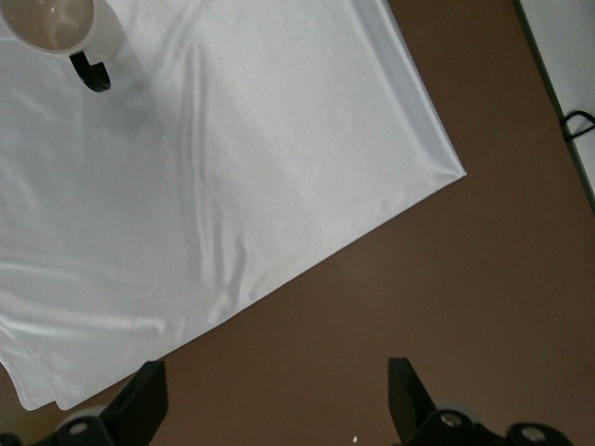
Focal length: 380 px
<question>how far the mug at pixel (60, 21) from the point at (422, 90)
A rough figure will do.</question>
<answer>My estimate is 464 mm.</answer>
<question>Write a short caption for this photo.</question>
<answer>A robot gripper hovers over a brown surface with a shiny white cloth and a mug.</answer>
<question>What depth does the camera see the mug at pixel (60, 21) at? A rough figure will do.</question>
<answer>The mug at pixel (60, 21) sits about 452 mm away.</answer>
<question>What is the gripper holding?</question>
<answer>Nothing</answer>
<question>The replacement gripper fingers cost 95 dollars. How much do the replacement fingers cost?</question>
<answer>The replacement gripper fingers cost 95 dollars.</answer>
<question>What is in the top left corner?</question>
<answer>A white mug with a black handle</answer>
